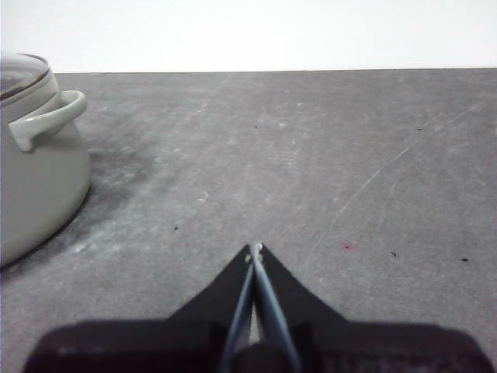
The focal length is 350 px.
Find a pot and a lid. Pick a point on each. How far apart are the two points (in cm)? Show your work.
Pot: pixel (45, 159), depth ≈ 29.3 cm
Lid: pixel (28, 65), depth ≈ 35.0 cm
Gap across the image ≈ 11.1 cm
Depth gap = 35.0 − 29.3 = 5.7 cm
Total distance = √(gap across the image² + depth gap²) = √(11.1² + 5.7²) = 12.5 cm
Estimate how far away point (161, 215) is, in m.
0.35
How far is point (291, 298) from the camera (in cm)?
8.9
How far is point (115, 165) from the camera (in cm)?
44.4
